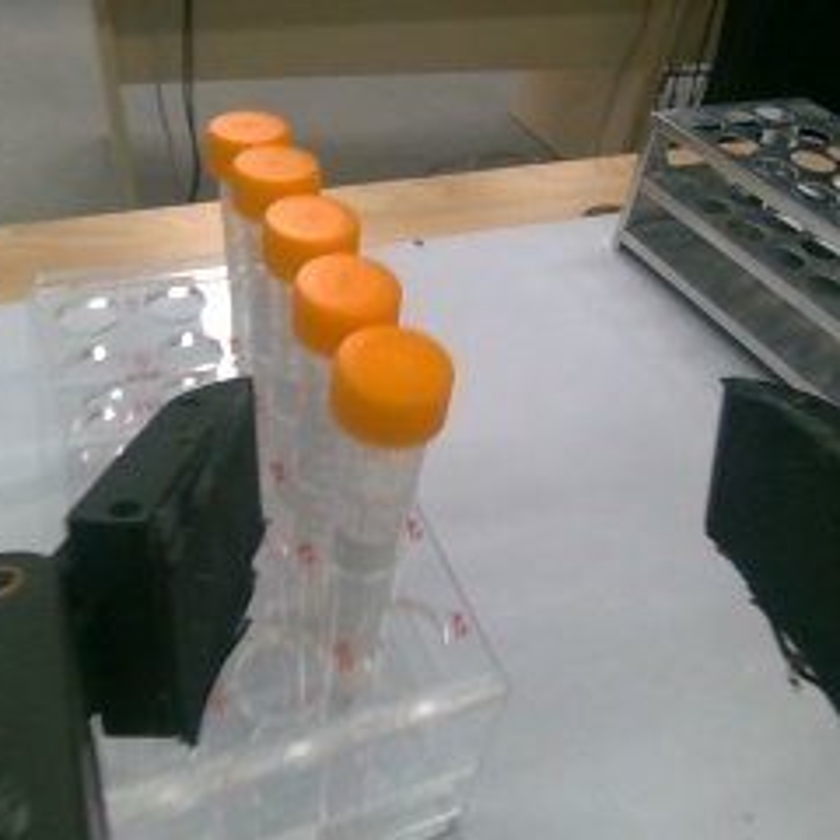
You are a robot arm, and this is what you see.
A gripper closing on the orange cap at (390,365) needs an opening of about 1.9 centimetres.
